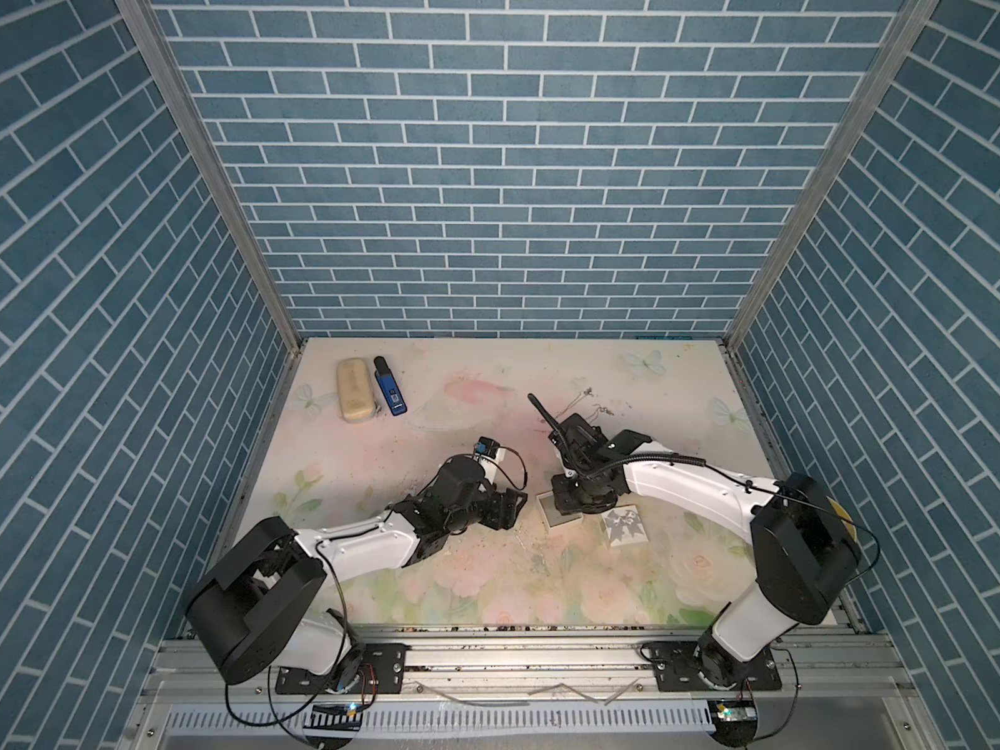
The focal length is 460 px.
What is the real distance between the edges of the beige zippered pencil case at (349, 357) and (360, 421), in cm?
17.8
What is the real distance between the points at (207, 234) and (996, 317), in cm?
128.7
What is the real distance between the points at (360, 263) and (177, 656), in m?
0.834
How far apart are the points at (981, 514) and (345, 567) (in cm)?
84.5
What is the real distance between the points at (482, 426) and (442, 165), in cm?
55.5
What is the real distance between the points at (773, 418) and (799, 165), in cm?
55.8
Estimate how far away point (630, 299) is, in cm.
117.2
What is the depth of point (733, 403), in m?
1.123
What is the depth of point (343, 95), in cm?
81.5
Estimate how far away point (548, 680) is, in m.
0.747
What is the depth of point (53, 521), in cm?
58.4
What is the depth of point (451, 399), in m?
1.120
